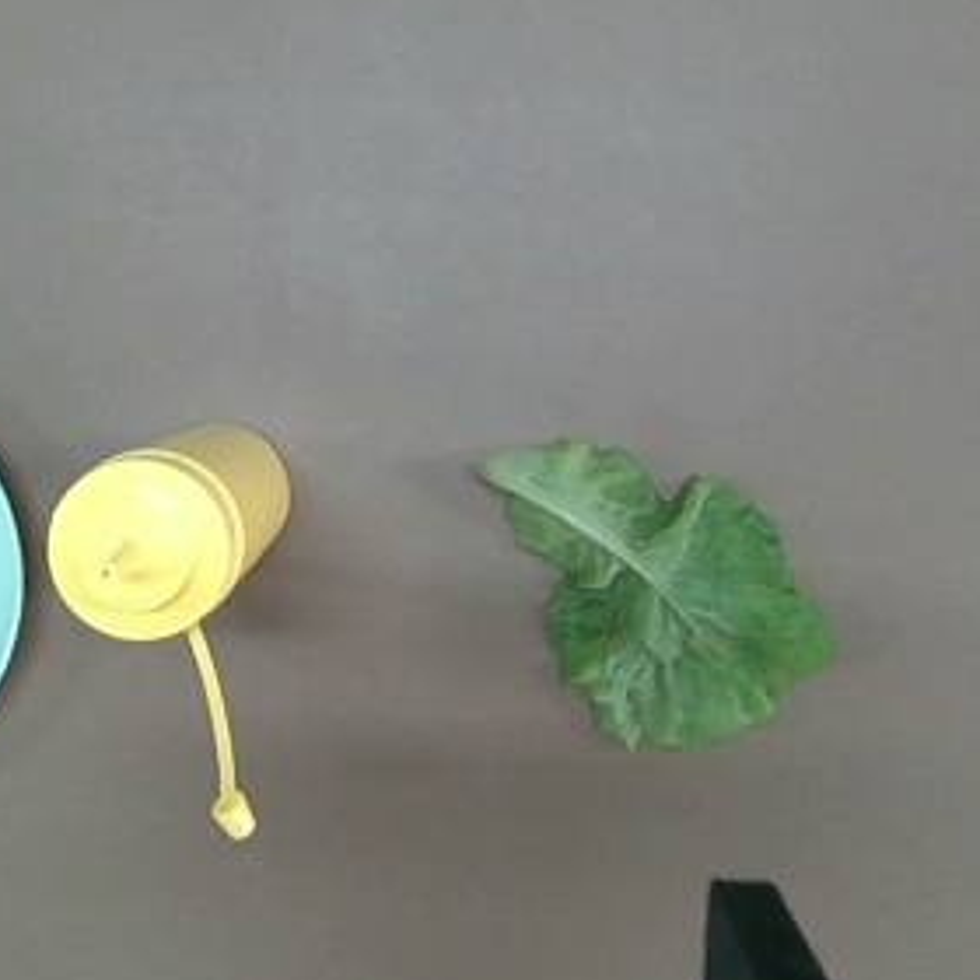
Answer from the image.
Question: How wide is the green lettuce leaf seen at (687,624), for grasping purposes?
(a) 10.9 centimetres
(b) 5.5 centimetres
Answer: a

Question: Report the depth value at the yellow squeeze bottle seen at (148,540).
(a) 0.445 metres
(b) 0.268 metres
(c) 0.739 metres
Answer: a

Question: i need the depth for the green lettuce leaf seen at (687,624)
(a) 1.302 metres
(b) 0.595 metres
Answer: b

